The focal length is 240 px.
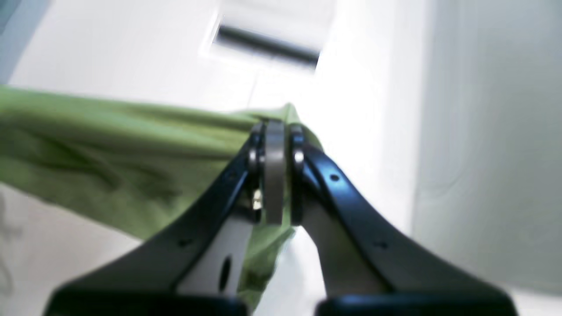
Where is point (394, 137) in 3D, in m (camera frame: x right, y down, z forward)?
(0.212, -0.040, 0.454)

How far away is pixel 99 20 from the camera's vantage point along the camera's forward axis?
0.456 m

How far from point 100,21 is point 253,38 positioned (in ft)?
0.964

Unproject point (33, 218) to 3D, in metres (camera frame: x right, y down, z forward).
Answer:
(-0.395, 0.096, 0.376)

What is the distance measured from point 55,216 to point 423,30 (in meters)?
0.777

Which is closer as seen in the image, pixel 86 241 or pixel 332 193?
pixel 332 193

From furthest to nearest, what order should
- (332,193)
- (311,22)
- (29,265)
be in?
1. (311,22)
2. (29,265)
3. (332,193)

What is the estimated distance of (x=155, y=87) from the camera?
0.436m

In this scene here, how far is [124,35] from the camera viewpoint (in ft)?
1.488

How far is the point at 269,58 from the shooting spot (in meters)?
0.472

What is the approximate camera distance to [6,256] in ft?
1.183

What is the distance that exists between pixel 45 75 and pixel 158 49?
20.1cm

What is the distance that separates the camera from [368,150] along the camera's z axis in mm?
445

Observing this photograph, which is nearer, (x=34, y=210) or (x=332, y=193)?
(x=332, y=193)

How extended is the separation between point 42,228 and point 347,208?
0.510 metres

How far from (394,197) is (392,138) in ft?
0.363

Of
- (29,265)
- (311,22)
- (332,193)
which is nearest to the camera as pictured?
(332,193)

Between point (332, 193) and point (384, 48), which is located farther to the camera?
point (384, 48)

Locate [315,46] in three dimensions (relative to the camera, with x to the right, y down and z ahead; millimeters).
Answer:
(68, -226, 487)

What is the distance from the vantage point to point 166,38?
460 millimetres

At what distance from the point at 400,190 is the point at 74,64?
2.078 feet

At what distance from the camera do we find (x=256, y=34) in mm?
482

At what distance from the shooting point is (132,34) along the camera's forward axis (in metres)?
0.456
